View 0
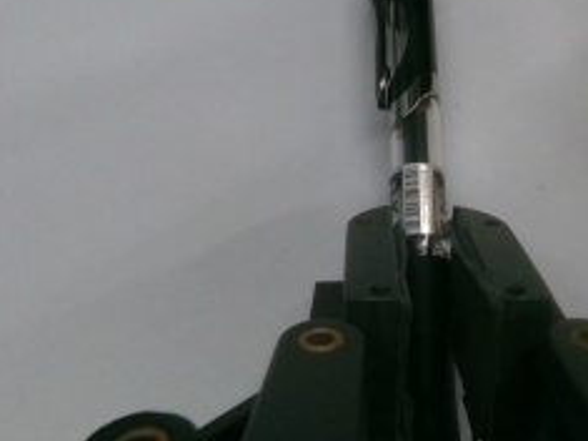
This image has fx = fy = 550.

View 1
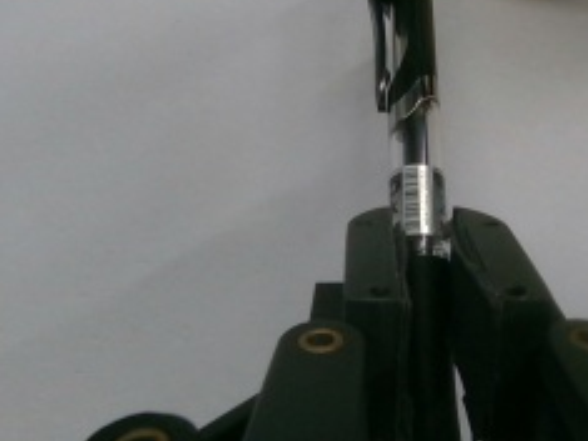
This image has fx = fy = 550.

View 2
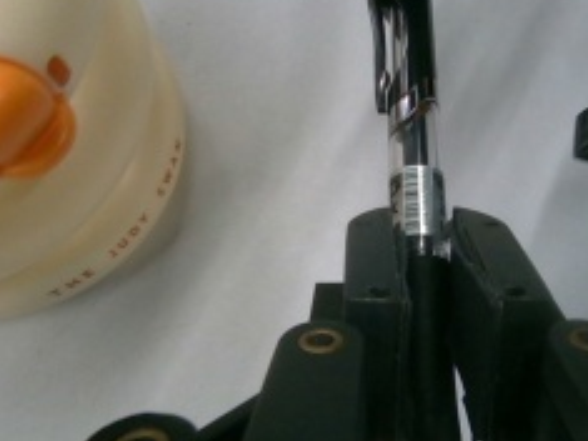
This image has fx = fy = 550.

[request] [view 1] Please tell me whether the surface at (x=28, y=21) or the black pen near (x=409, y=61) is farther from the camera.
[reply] the surface at (x=28, y=21)
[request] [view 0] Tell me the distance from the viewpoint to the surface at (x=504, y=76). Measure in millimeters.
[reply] ~131 millimetres
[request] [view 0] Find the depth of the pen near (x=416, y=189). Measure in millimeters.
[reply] ~94 millimetres
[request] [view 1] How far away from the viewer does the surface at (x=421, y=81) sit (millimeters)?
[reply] ~101 millimetres
